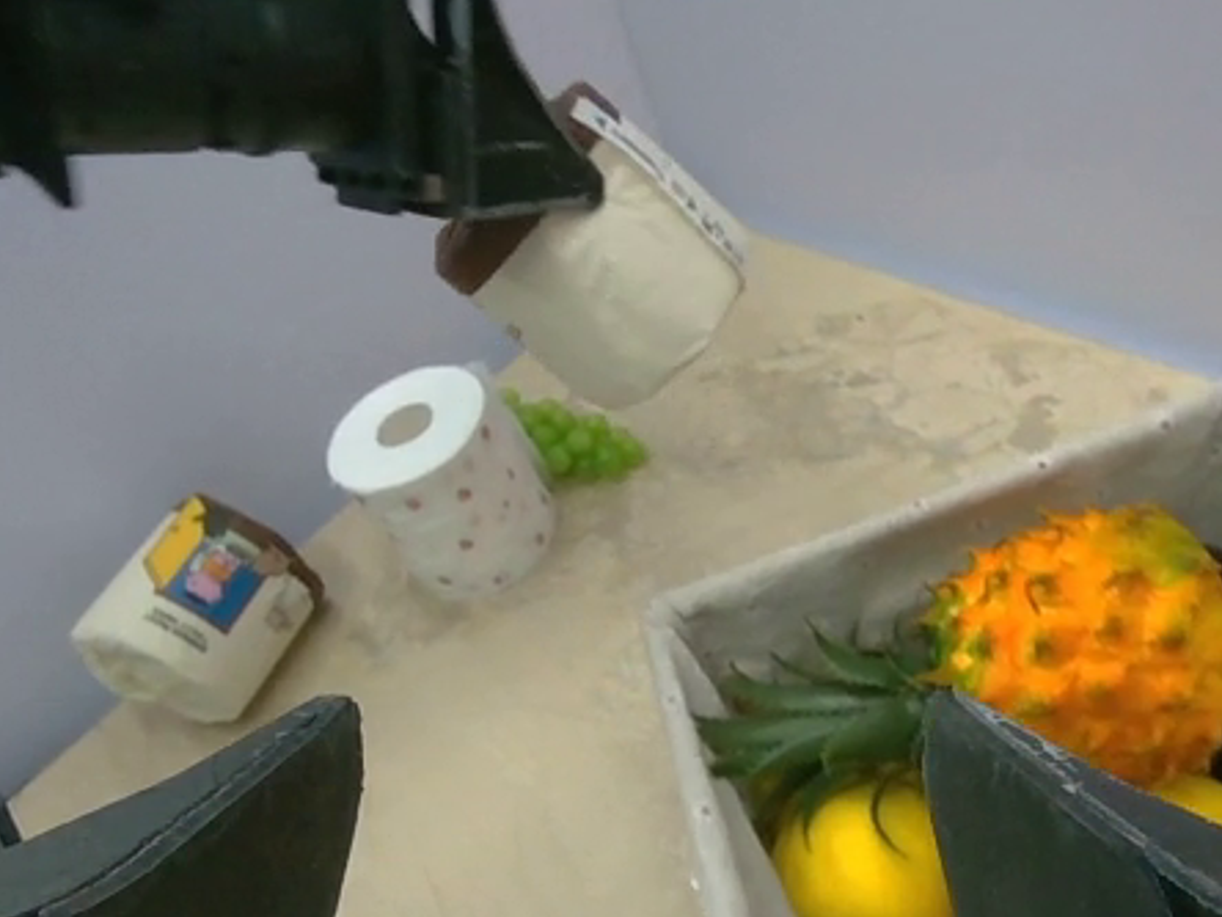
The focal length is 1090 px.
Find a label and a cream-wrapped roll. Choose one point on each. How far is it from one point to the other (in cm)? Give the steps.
Label: at (716, 224), depth ≈ 48.4 cm
Cream-wrapped roll: at (612, 293), depth ≈ 45.7 cm
Difference across the image ≈ 6.0 cm
Depth difference = 48.4 − 45.7 = 2.7 cm
Distance = √(difference across the image² + depth difference²) = √(6.0² + 2.7²) = 6.6 cm
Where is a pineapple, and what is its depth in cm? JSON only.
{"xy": [1096, 626], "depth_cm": 33.6}
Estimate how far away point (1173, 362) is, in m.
0.65
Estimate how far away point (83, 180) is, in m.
0.66
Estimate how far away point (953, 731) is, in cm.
13.4
